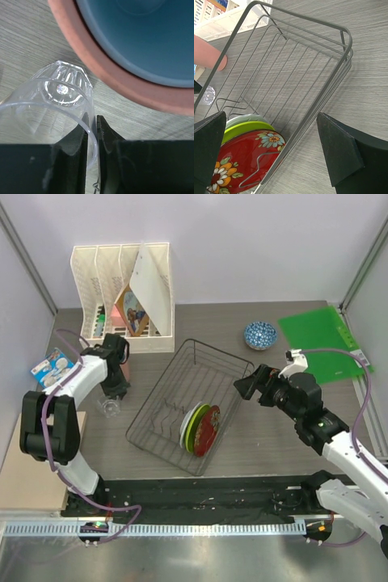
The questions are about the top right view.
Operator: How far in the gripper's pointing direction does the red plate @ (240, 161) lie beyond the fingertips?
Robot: 0.010 m
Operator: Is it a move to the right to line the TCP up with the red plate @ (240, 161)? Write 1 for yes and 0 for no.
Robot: 0
